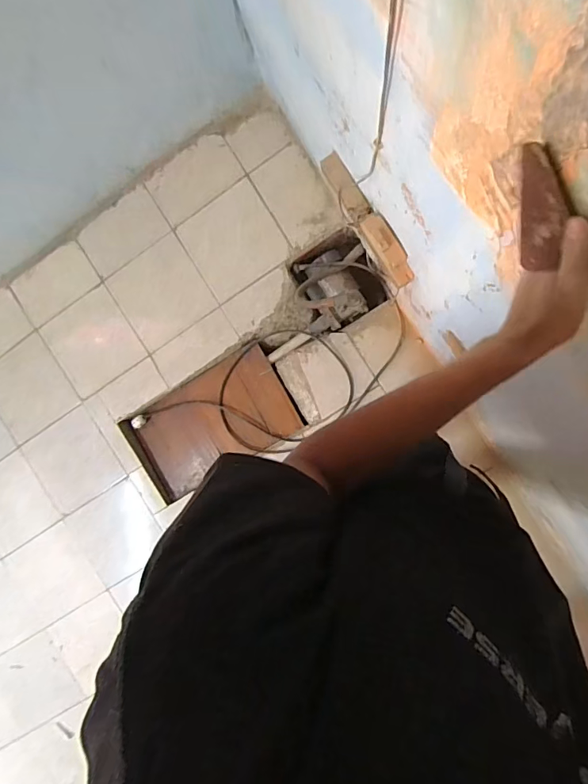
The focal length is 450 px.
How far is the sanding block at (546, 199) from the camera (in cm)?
36.3
